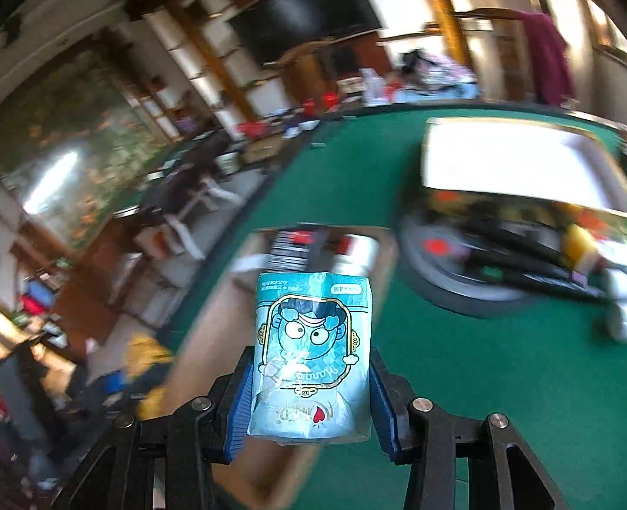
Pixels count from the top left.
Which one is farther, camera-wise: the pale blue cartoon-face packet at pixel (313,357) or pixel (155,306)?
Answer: pixel (155,306)
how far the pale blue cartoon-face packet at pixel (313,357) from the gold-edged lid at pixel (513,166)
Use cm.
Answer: 37.5
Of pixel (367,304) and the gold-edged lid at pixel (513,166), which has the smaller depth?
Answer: pixel (367,304)
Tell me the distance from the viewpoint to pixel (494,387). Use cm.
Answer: 16.6
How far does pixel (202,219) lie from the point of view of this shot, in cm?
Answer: 255.7
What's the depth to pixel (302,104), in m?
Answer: 2.417
